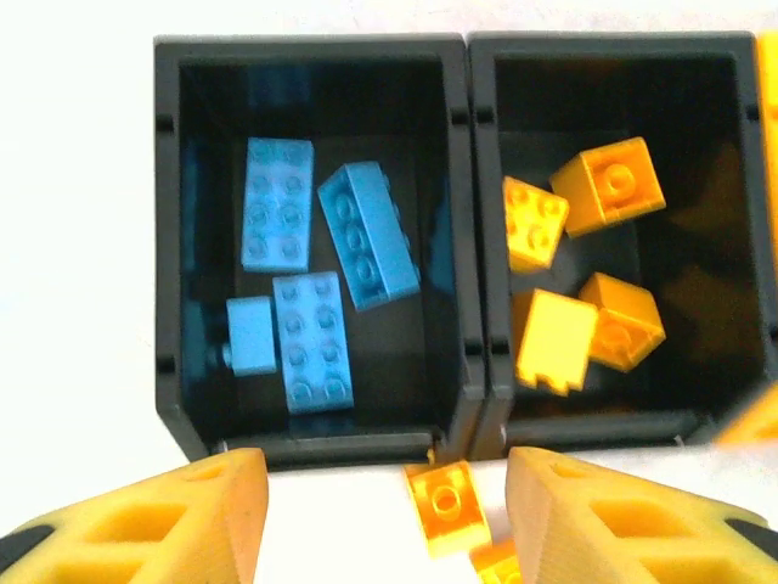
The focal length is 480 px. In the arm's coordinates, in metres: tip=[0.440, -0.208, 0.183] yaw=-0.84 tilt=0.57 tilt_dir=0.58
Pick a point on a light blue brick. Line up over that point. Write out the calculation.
Light blue brick: at (280, 164)
Where the gripper would land: (356, 396)
Offset right in the picture ≈ -0.037 m
Offset up in the picture ≈ 0.116 m
Picture right, in the arm's axes = (cos(yaw), sin(yaw)) = (cos(-0.84), sin(-0.84)) = (0.667, -0.745)
Picture up, in the arm's axes = (-sin(yaw), cos(yaw)) = (0.745, 0.667)
Move = offset right · picture right + offset up · picture up = -0.037 · (0.667, -0.745) + 0.116 · (0.745, 0.667) = (0.062, 0.105) m
Target = tip + move = (0.440, -0.208) + (0.062, 0.105) = (0.502, -0.103) m
Length of the move = √(0.062² + 0.105²) = 0.122 m
Lined up before the move (within 0.02 m)? 0.122 ≥ 0.02, so no
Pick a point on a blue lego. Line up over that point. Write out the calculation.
Blue lego: at (360, 212)
Where the gripper would land: (356, 396)
Offset right in the picture ≈ 0.002 m
Offset up in the picture ≈ 0.087 m
Picture right, in the arm's axes = (cos(yaw), sin(yaw)) = (cos(-0.84), sin(-0.84)) = (0.667, -0.745)
Picture up, in the arm's axes = (-sin(yaw), cos(yaw)) = (0.745, 0.667)
Move = offset right · picture right + offset up · picture up = 0.002 · (0.667, -0.745) + 0.087 · (0.745, 0.667) = (0.066, 0.057) m
Target = tip + move = (0.440, -0.208) + (0.066, 0.057) = (0.506, -0.151) m
Length of the move = √(0.066² + 0.057²) = 0.087 m
Lined up before the move (within 0.02 m)? 0.087 ≥ 0.02, so no
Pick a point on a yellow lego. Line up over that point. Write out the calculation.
Yellow lego: at (609, 185)
Where the gripper would land: (356, 396)
Offset right in the picture ≈ 0.118 m
Offset up in the picture ≈ 0.099 m
Picture right, in the arm's axes = (cos(yaw), sin(yaw)) = (cos(-0.84), sin(-0.84)) = (0.667, -0.745)
Picture up, in the arm's axes = (-sin(yaw), cos(yaw)) = (0.745, 0.667)
Move = offset right · picture right + offset up · picture up = 0.118 · (0.667, -0.745) + 0.099 · (0.745, 0.667) = (0.152, -0.022) m
Target = tip + move = (0.440, -0.208) + (0.152, -0.022) = (0.592, -0.230) m
Length of the move = √(0.152² + (-0.022)²) = 0.154 m
Lined up before the move (within 0.02 m)? 0.154 ≥ 0.02, so no
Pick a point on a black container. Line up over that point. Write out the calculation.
Black container: at (384, 100)
Where the gripper would land: (356, 396)
Offset right in the picture ≈ 0.012 m
Offset up in the picture ≈ 0.137 m
Picture right, in the arm's axes = (cos(yaw), sin(yaw)) = (cos(-0.84), sin(-0.84)) = (0.667, -0.745)
Picture up, in the arm's axes = (-sin(yaw), cos(yaw)) = (0.745, 0.667)
Move = offset right · picture right + offset up · picture up = 0.012 · (0.667, -0.745) + 0.137 · (0.745, 0.667) = (0.110, 0.082) m
Target = tip + move = (0.440, -0.208) + (0.110, 0.082) = (0.550, -0.126) m
Length of the move = √(0.110² + 0.082²) = 0.137 m
Lined up before the move (within 0.02 m)? 0.137 ≥ 0.02, so no
